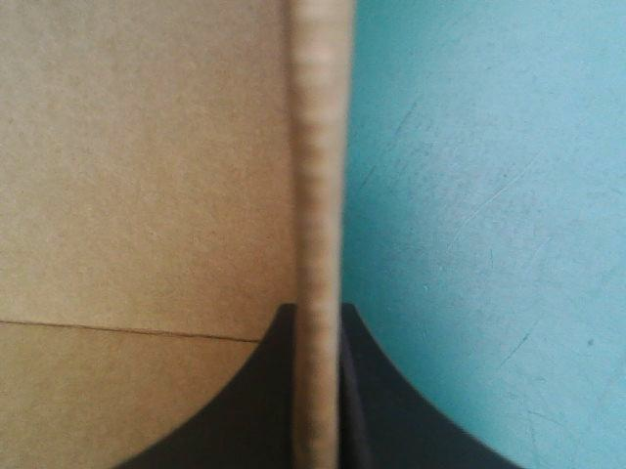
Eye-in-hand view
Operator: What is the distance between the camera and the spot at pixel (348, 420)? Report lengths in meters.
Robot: The depth is 0.075 meters.
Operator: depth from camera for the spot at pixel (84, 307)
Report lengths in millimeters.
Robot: Looks like 202 millimeters.
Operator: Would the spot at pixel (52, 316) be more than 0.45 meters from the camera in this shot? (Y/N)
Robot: N.
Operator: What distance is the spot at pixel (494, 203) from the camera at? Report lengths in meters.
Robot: 0.324 meters or so.
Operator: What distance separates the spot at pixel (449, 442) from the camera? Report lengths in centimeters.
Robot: 6.6 centimeters or so.
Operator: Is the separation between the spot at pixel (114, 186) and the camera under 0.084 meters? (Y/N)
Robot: N.
